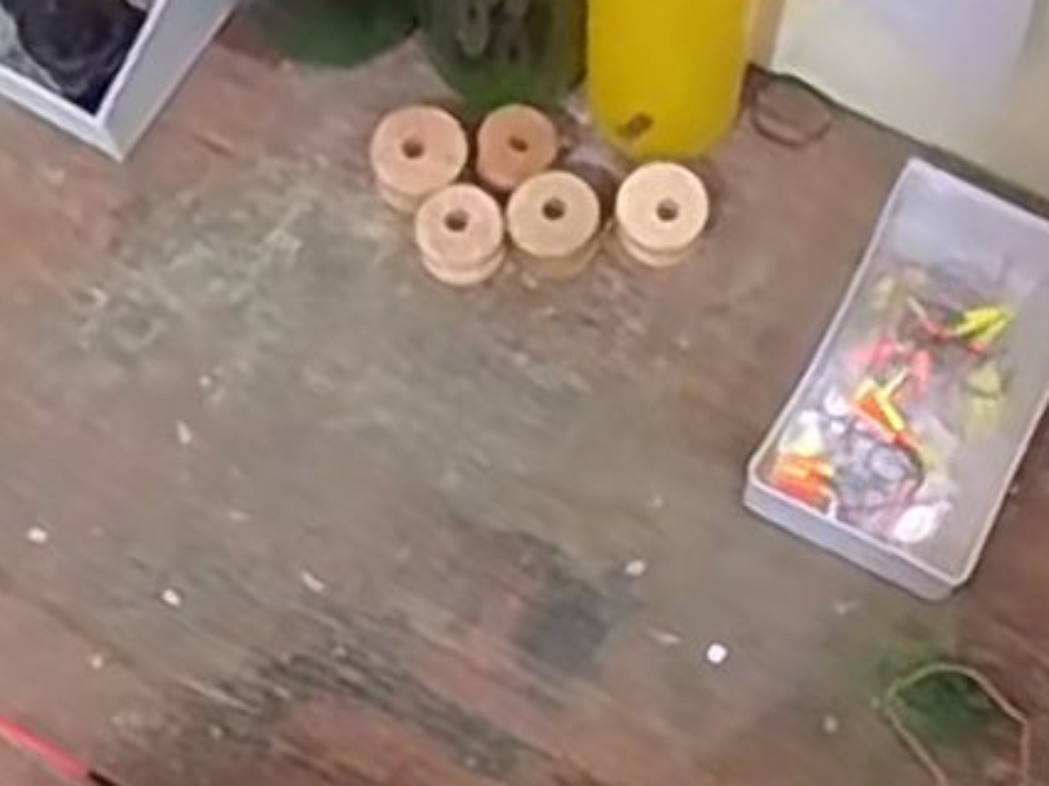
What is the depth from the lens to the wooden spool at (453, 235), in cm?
67.3
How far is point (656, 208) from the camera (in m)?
0.66
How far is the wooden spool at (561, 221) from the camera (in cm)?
67.3
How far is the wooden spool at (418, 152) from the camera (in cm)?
67.9
